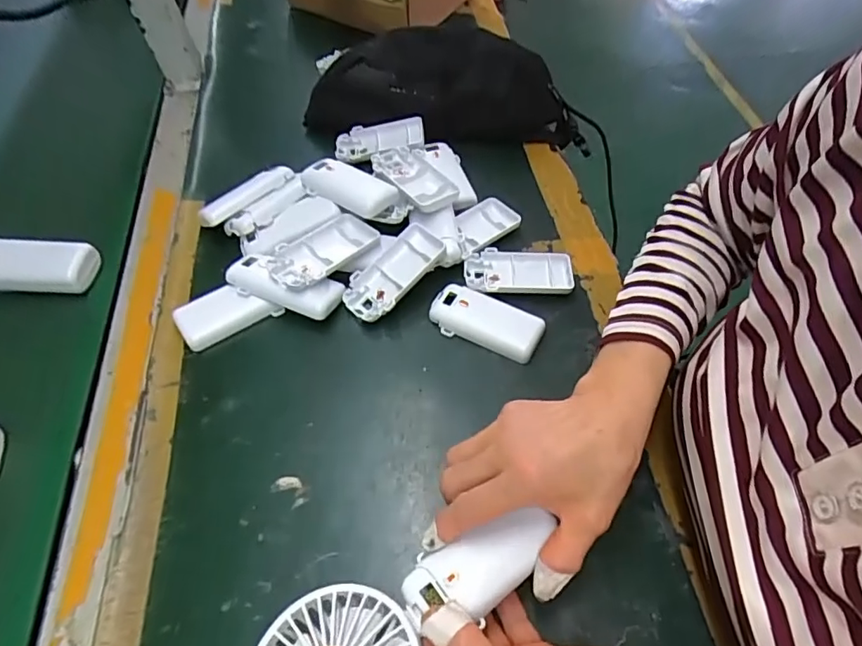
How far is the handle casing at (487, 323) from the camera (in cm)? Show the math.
Edges: (431, 302), (539, 343)
Real span ≈ 9.6 cm
Apparent span = √((539 - 431)² + (343 - 302)²) = 116 px
Focal length ≈ 530 px
Depth = focal length × real span / apparent span = 530 × 9.6 / 116 = 43.9 cm
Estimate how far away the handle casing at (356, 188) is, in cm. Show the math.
Edges: (306, 167), (390, 207)
Real span ≈ 8.6 cm
Apparent span = √((390 - 306)² + (207 - 167)²) = 93 px
Depth = focal length × real span / apparent span = 530 × 8.6 / 93 = 49.0 cm
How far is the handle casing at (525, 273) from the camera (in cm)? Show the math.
Edges: (463, 269), (573, 273)
Real span ≈ 9.8 cm
Apparent span = √((573 - 463)² + (273 - 269)²) = 110 px
Depth = focal length × real span / apparent span = 530 × 9.8 / 110 = 47.2 cm
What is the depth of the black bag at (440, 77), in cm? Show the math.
Edges: (304, 113), (575, 127)
Real span ≈ 29.5 cm
Apparent span = √((575 - 304)² + (127 - 113)²) = 271 px
Depth = focal length × real span / apparent span = 530 × 29.5 / 271 = 57.7 cm
